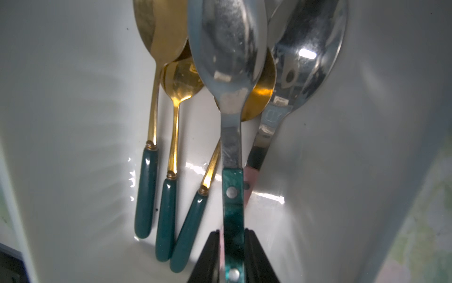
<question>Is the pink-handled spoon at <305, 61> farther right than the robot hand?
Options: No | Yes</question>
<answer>Yes</answer>
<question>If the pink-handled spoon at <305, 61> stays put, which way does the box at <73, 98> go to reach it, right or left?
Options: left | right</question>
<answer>right</answer>
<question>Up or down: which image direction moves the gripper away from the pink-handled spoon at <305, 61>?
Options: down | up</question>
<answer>down</answer>
